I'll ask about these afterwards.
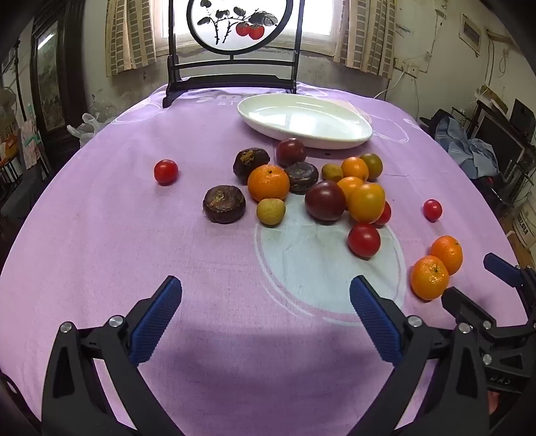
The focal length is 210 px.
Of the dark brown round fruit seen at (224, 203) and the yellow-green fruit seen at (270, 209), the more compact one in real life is the yellow-green fruit.
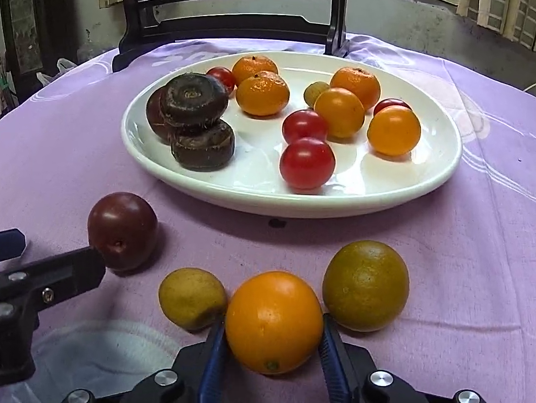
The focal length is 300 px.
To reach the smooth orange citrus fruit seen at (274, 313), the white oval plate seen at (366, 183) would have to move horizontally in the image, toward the left.
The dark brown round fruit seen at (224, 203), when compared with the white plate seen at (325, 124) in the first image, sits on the left.
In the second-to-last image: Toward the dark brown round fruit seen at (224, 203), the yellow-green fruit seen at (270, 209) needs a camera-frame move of 0.04 m to the left, 0.01 m up and 0.00 m forward.
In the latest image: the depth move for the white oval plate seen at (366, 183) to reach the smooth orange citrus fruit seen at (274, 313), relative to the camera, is closer
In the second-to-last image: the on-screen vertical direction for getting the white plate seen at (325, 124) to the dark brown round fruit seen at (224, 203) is down
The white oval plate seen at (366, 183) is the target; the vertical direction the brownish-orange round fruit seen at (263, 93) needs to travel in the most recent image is down.
